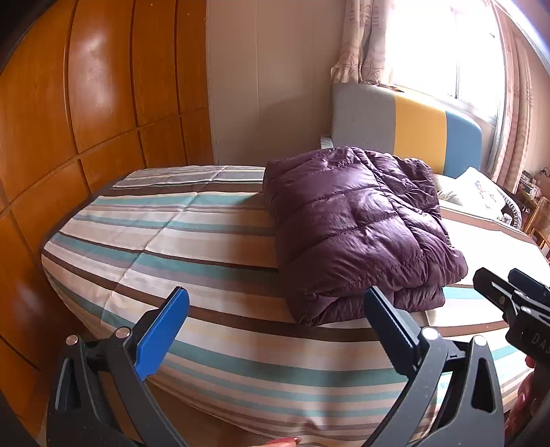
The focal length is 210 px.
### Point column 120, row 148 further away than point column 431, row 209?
Yes

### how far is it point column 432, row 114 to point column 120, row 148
1729 mm

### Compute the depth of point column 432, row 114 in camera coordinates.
864 mm

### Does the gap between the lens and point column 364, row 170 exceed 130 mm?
Yes

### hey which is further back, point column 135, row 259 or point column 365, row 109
Point column 365, row 109

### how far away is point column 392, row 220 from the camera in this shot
191 mm

